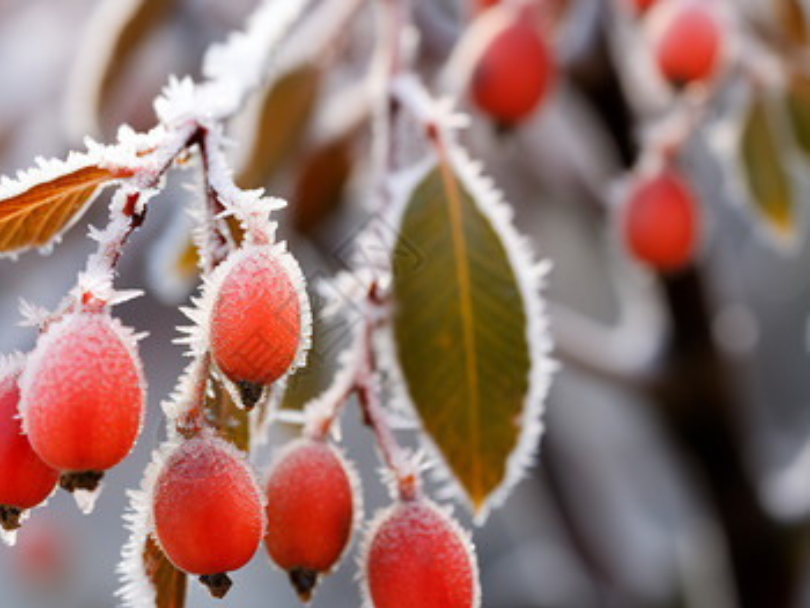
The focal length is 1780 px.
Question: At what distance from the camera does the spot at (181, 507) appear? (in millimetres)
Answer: 181 millimetres.

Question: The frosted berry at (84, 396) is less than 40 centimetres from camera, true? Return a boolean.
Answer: True

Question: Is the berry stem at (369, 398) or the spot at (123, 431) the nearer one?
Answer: I'd say the spot at (123, 431).

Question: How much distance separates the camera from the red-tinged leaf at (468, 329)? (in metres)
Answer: I'd estimate 0.218 metres.

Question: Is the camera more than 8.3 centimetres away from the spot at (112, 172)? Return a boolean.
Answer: True

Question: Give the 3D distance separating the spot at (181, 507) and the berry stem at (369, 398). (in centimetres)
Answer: Approximately 3.5 centimetres.

